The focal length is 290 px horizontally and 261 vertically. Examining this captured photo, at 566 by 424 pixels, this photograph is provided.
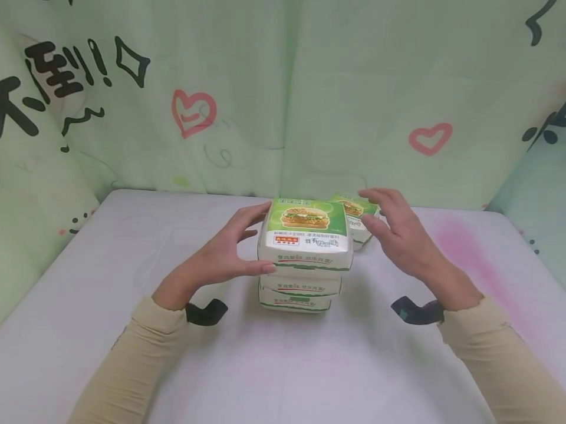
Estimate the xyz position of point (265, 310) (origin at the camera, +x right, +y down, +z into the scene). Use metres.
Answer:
(-0.031, 0.191, 0.502)

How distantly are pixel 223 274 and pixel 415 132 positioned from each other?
0.50 m

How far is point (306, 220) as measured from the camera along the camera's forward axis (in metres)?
0.38

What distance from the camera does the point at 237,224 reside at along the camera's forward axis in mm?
398

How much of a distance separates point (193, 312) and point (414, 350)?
350 mm

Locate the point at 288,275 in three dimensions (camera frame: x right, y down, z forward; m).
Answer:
(0.007, 0.098, 0.399)

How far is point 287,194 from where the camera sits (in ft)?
2.37

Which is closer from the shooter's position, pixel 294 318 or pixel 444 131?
pixel 294 318

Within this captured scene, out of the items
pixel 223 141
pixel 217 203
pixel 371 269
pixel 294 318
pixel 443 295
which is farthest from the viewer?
pixel 217 203

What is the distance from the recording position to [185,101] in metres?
0.58

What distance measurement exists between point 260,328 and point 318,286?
15.3 cm

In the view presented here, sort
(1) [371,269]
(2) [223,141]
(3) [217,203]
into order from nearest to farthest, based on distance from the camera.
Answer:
(1) [371,269] → (2) [223,141] → (3) [217,203]

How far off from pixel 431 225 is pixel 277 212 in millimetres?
484

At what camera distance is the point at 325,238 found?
355 mm

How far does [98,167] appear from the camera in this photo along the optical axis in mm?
685

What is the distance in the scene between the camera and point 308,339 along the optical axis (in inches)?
18.51

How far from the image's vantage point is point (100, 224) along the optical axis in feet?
2.07

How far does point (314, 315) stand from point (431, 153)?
0.45 meters

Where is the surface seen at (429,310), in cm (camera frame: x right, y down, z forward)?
(18.4, 13.8, 36.9)

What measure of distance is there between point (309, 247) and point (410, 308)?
6.53 inches

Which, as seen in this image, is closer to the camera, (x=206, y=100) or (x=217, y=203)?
(x=206, y=100)

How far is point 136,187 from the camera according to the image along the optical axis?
730 mm

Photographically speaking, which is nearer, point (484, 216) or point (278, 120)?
point (278, 120)
